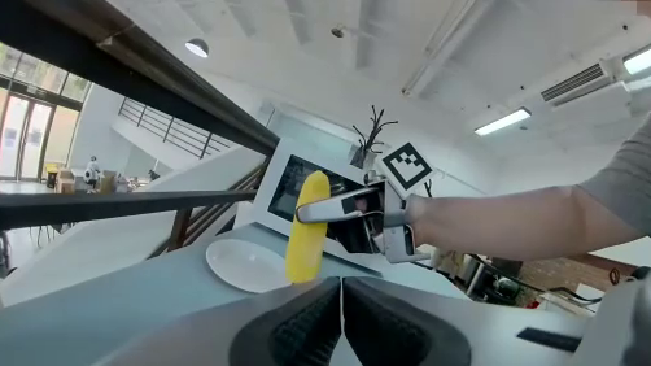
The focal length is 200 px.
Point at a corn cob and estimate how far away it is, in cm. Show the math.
Position in the image: (305, 231)
Endpoints: (292, 224), (326, 230)
Span in pixels = √((326 - 292)² + (230 - 224)²) = 35 px
Physical span ≈ 4.6 cm
Distance from the camera = focal length × physical span / span in pixels = 200 × 4.6 / 35 = 26.3 cm
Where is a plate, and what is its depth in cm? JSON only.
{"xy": [245, 266], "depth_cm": 28.6}
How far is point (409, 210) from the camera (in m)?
0.243
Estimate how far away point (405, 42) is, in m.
2.798
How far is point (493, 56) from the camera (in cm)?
205.7
